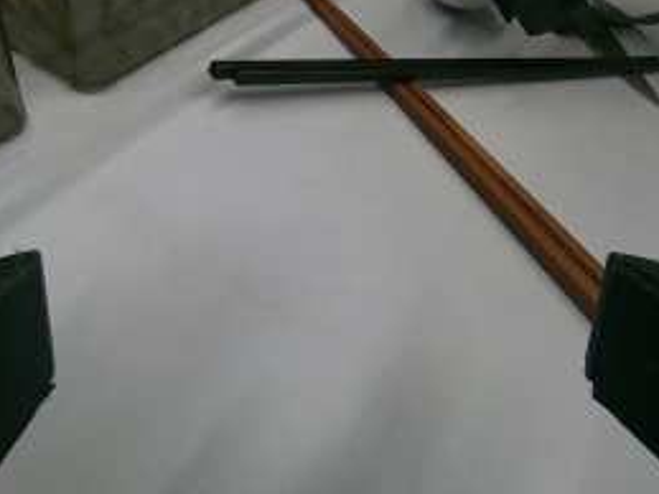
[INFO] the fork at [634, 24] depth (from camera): 337 mm
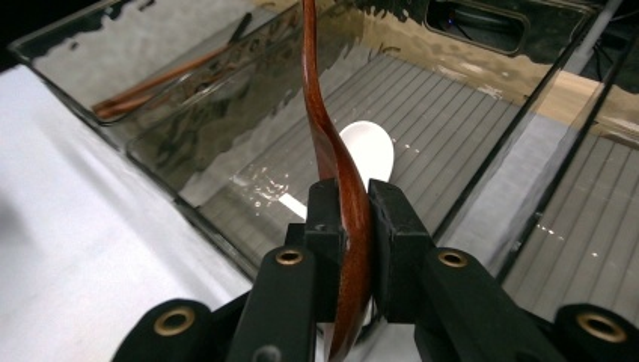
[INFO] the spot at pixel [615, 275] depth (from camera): 183 mm
